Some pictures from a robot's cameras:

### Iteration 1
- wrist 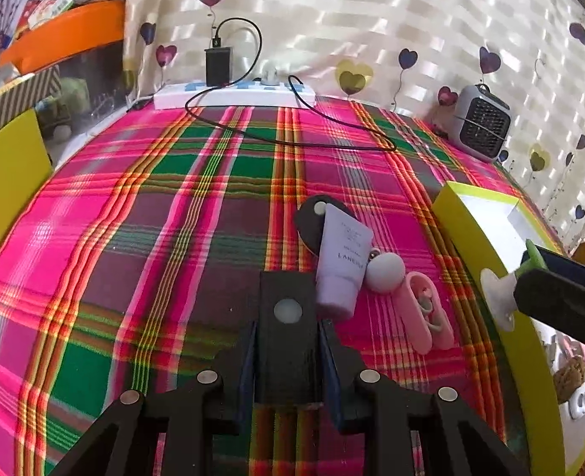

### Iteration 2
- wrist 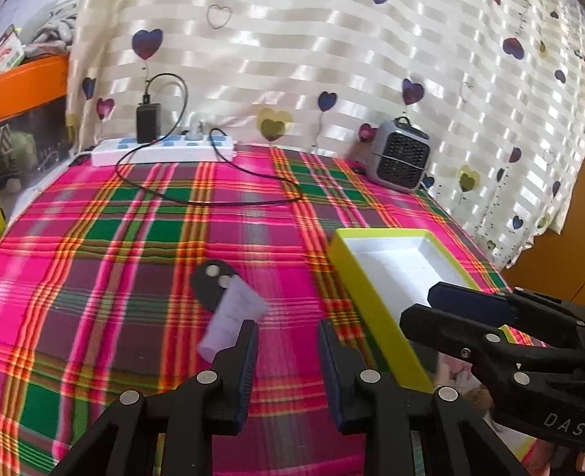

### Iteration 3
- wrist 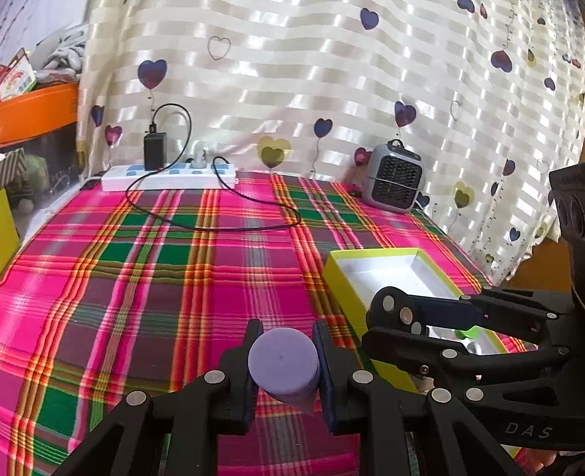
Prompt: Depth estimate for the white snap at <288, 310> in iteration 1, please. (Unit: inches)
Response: 4.4 inches

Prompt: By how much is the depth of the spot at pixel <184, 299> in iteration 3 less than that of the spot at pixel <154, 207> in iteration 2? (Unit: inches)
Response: 2.1 inches

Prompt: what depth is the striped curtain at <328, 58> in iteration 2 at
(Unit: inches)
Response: 15.8 inches

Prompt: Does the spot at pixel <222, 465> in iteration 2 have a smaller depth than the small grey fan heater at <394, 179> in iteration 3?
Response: yep

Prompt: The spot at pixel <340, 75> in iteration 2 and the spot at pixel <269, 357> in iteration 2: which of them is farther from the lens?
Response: the spot at pixel <340, 75> in iteration 2

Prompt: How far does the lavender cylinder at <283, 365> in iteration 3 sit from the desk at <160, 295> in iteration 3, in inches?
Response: 7.7 inches

